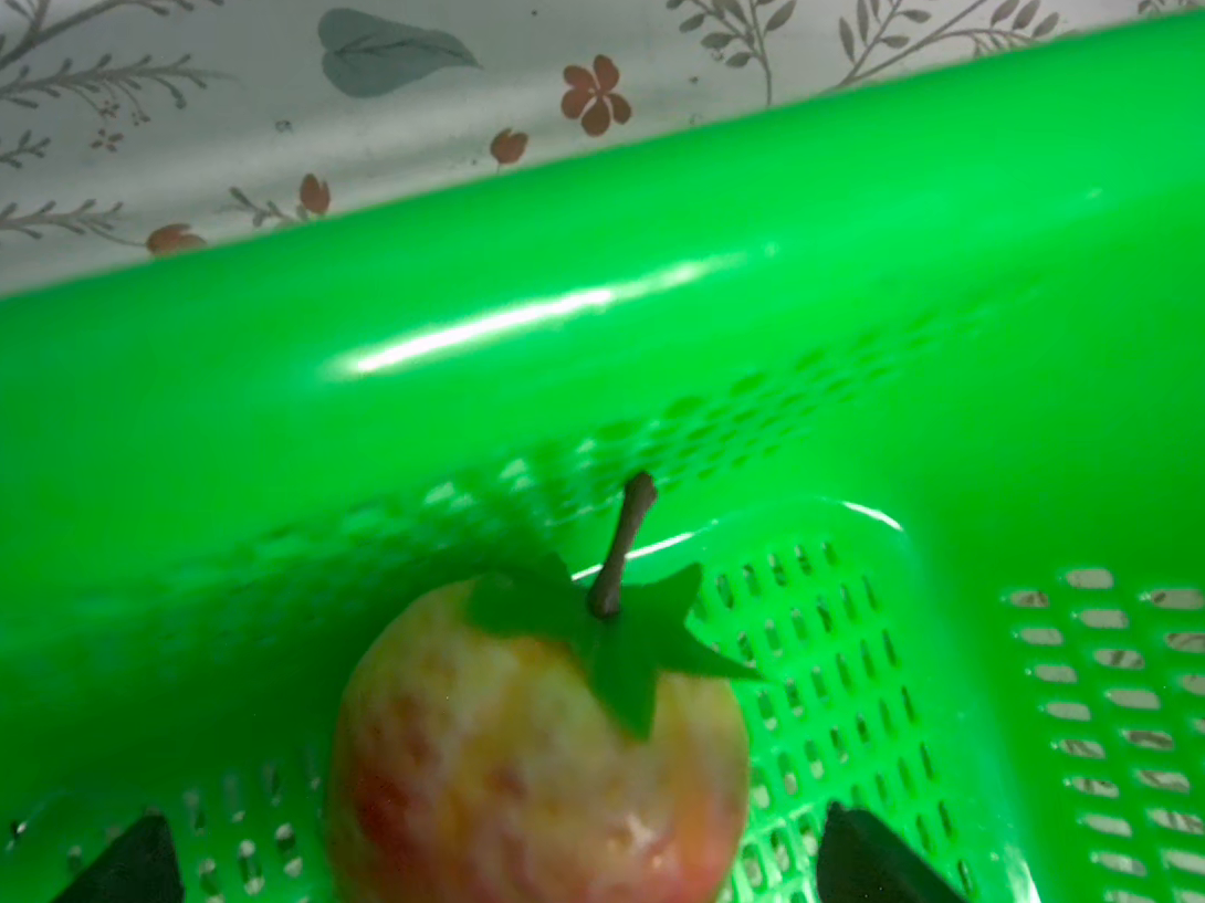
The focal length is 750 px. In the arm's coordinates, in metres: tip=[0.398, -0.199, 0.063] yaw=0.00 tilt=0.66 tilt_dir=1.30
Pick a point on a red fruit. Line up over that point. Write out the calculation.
Red fruit: pixel (531, 835)
Where the gripper would land: (494, 860)
Gap right in the picture ~ 0.003 m
Gap up in the picture ~ 0.006 m
Picture right, in the arm's axes = (cos(yaw), sin(yaw)) = (cos(0.00), sin(0.00)) = (1.000, 0.000)
Picture up, in the arm's axes = (-sin(yaw), cos(yaw)) = (0.000, 1.000)
Move = gap right * picture right + gap up * picture up = 0.003 * (1.000, 0.000) + 0.006 * (0.000, 1.000) = (0.003, 0.006) m
Target = tip + move = (0.398, -0.199) + (0.003, 0.006) = (0.401, -0.193) m
Length of the move = sqrt(0.003**2 + 0.006**2) = 0.007 m
Lined up to begin with (within 0.02 m)? 0.007 < 0.02, so yes
